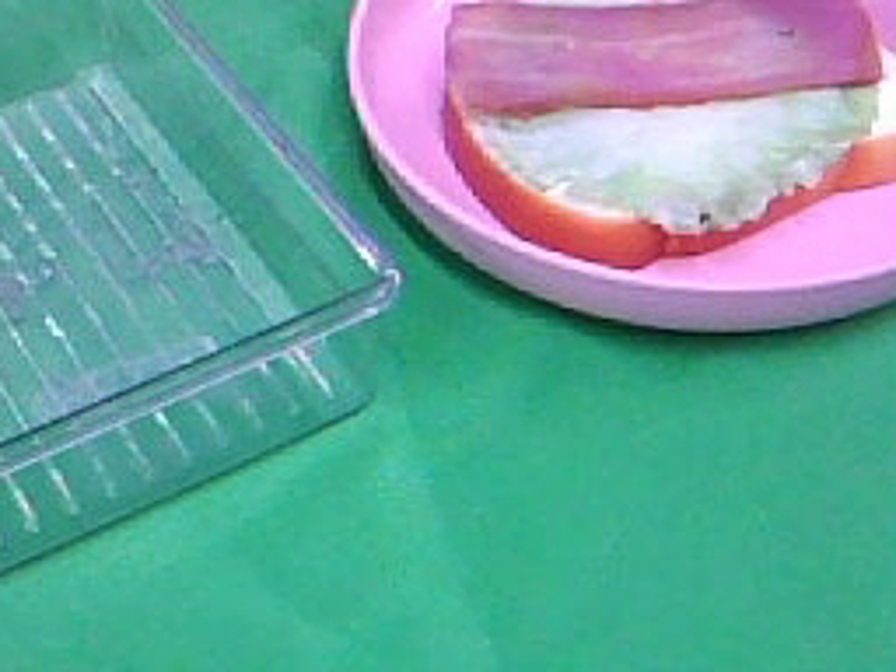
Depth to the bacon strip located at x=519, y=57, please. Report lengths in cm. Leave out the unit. 51.3
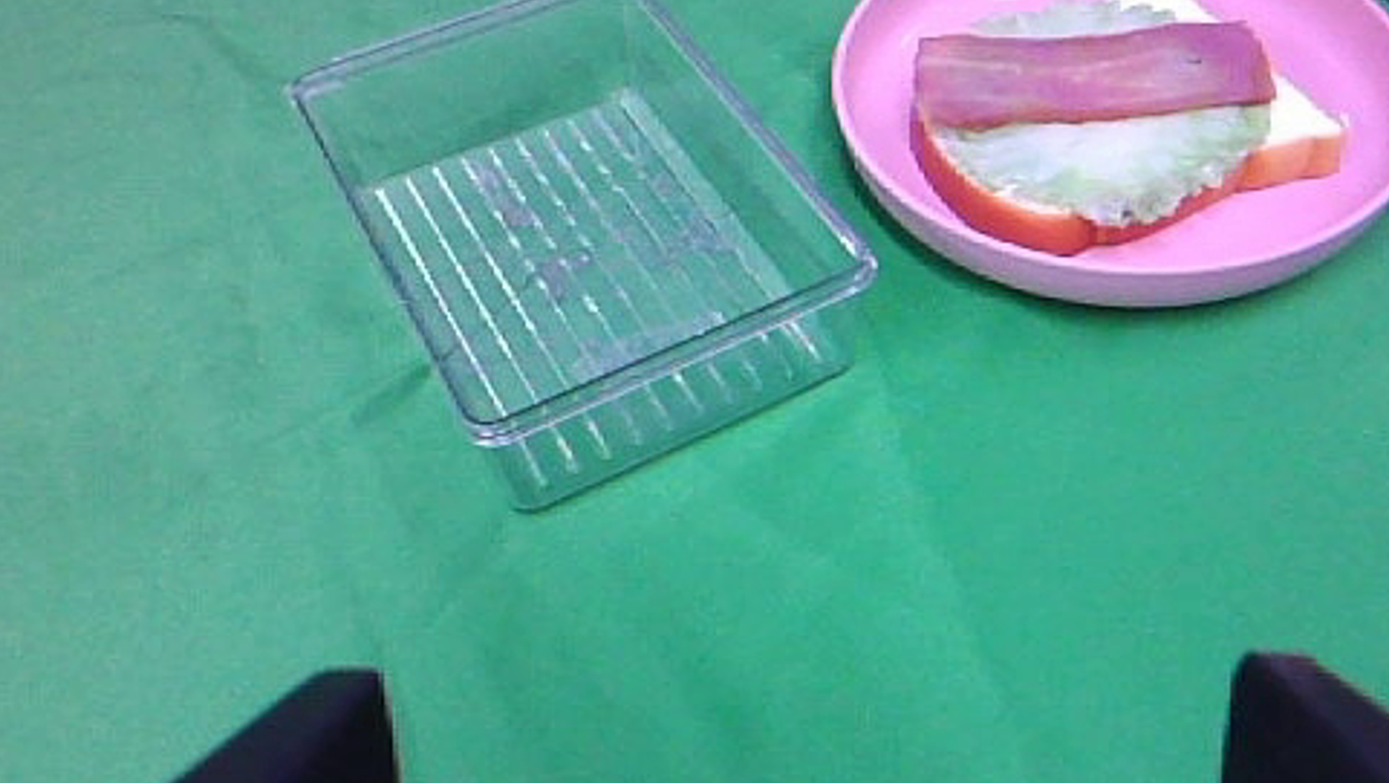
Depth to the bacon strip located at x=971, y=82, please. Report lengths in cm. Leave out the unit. 51.4
